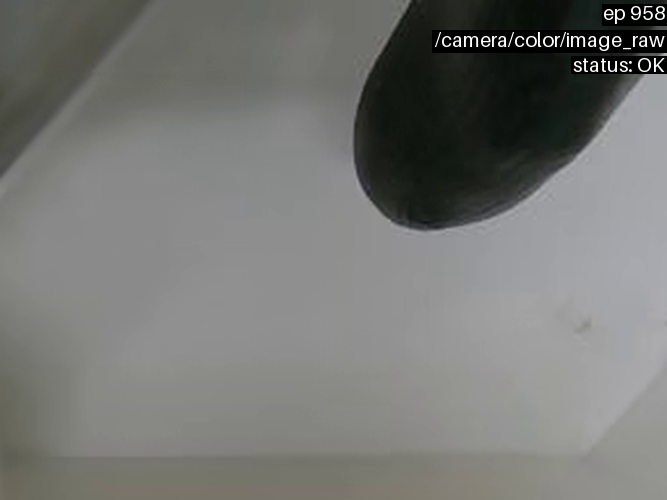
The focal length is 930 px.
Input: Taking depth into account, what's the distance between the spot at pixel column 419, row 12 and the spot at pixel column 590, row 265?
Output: ~0.077 metres
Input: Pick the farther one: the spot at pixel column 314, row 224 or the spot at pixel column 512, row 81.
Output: The spot at pixel column 314, row 224 is the farther one.
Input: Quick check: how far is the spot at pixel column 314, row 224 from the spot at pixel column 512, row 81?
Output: That's roughly 0.056 metres.
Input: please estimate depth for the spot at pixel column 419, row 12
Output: Estimated at 0.084 metres.
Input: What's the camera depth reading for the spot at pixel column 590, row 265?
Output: It's 0.150 metres away.
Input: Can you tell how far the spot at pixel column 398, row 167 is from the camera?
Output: Close to 0.092 metres.
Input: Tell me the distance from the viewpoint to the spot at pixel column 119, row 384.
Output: I'd say 0.122 metres.
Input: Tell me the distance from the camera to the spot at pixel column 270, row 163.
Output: Maybe 0.116 metres.
